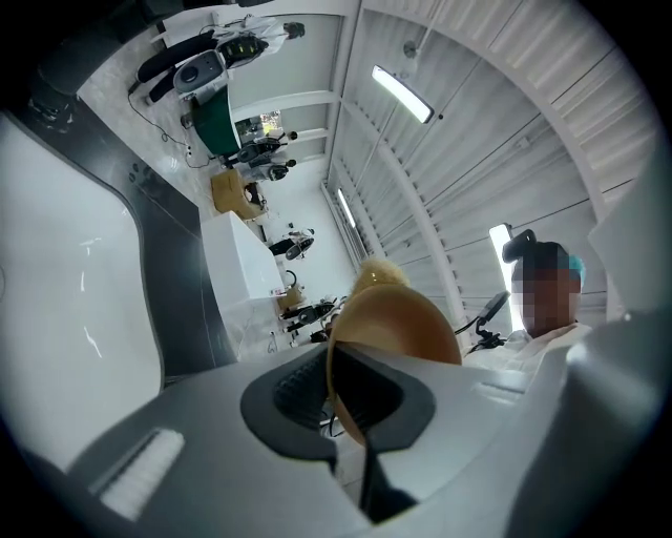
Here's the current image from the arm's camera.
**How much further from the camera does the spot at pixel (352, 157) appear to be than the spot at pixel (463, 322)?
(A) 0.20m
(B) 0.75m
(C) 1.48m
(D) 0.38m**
(C) 1.48m

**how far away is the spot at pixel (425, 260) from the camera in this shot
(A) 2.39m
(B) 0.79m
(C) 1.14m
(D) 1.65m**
(A) 2.39m

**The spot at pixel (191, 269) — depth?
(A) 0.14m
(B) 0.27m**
(B) 0.27m

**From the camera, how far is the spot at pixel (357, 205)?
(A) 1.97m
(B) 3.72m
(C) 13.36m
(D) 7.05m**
(B) 3.72m

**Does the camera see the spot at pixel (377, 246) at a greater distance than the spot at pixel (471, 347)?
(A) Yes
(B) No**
(A) Yes

